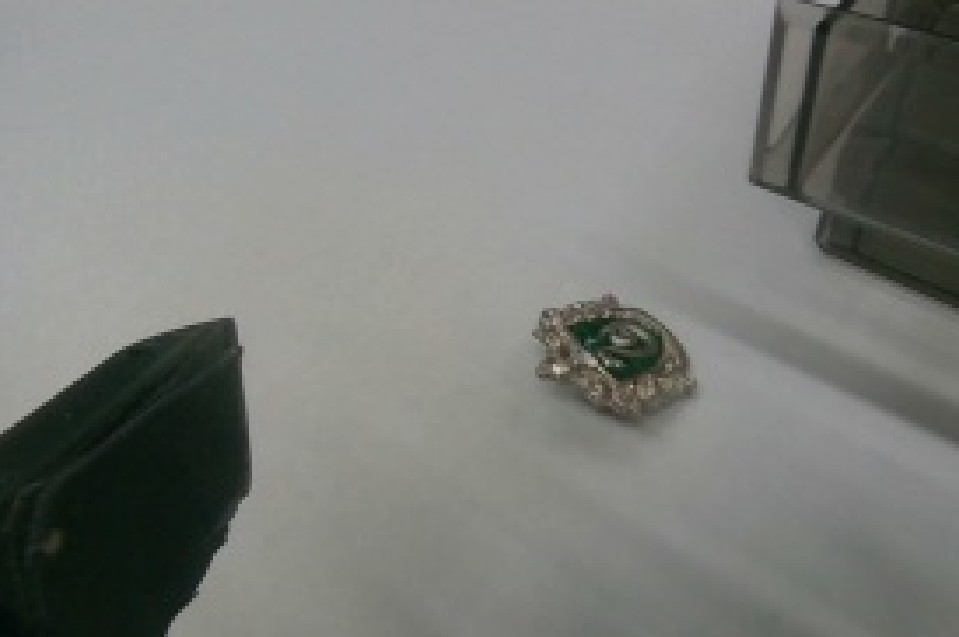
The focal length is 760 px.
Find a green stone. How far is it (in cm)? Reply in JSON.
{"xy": [617, 337], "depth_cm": 17.8}
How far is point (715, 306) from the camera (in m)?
0.192
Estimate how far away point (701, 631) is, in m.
0.140
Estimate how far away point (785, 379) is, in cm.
17.6
